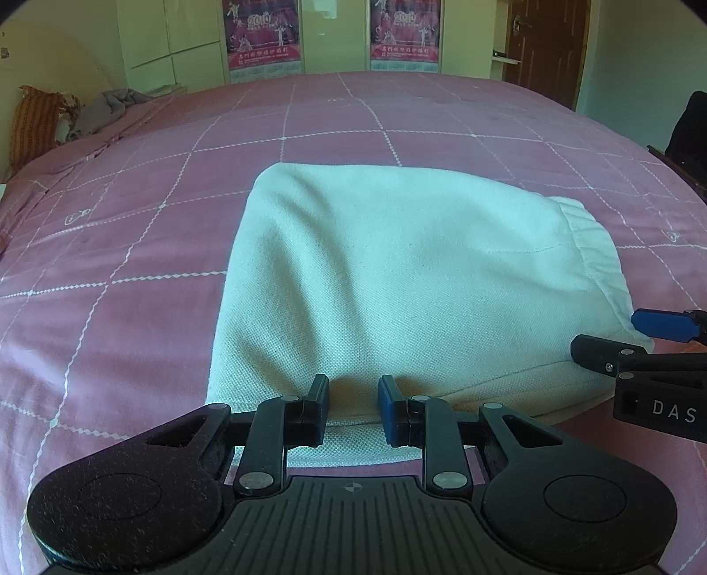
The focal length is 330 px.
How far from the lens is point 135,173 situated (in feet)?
1.371

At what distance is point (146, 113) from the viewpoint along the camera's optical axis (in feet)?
2.513

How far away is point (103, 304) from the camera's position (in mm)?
242

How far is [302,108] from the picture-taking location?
0.544 meters

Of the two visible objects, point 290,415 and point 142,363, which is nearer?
point 290,415

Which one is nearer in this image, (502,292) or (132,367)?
(502,292)

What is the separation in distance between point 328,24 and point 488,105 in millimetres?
1221

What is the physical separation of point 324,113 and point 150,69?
1563mm

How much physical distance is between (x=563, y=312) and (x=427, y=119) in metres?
0.469

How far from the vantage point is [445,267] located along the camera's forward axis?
0.174 metres

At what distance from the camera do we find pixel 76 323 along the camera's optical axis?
0.742ft

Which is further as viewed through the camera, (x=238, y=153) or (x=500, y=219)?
(x=238, y=153)

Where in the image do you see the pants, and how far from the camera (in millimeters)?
[415, 288], 163 millimeters

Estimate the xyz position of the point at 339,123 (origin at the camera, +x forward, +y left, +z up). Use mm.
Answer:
(475, 21, 287)

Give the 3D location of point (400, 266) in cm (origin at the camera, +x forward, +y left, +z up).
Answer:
(17.4, -2.5, 1.9)

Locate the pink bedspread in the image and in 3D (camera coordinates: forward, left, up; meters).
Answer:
[132, 247], at (0.296, 0.238, 0.060)

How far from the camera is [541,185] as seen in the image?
1.207ft

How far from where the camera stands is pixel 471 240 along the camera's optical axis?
192mm

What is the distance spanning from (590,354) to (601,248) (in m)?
0.106

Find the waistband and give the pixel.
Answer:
(592, 261)
